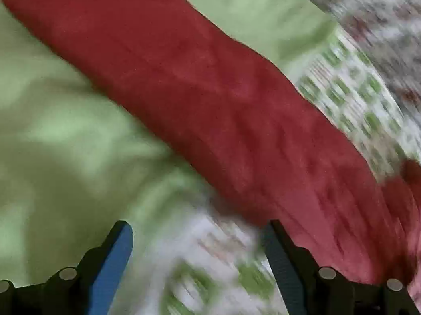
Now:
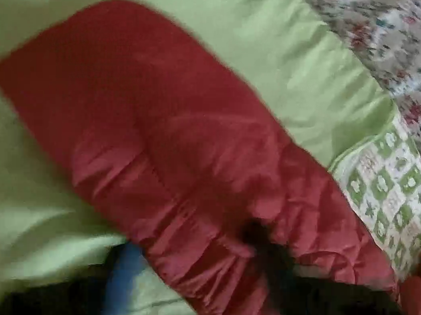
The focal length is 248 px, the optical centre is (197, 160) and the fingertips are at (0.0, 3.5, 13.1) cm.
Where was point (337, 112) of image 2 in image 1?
[278, 29]
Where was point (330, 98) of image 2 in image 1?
[270, 19]
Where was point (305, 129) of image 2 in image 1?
[248, 42]
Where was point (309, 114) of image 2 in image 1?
[251, 31]
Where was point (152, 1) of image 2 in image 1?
out of view
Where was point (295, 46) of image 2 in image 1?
out of view
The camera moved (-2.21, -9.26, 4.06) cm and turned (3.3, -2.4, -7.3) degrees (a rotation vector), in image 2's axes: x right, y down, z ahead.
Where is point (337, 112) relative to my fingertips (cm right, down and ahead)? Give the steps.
Match in image 1: (278, 29)
Lens distortion: too large to triangulate
Depth ≈ 26.7 cm
Right of the camera ≈ 17.2 cm
Down from the camera ≈ -5.9 cm
Offset = (right, down, depth) − fingertips = (17.2, -5.9, 26.7) − (0.0, 3.5, 13.1) = (17.2, -9.4, 13.6) cm
Between the fingers? no
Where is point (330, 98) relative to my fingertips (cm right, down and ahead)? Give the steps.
Match in image 1: (270, 19)
Lens distortion: too large to triangulate
Depth ≈ 26.6 cm
Right of the camera ≈ 16.2 cm
Down from the camera ≈ -7.6 cm
Offset = (right, down, depth) − fingertips = (16.2, -7.6, 26.6) − (0.0, 3.5, 13.1) = (16.2, -11.1, 13.5) cm
Between the fingers? no
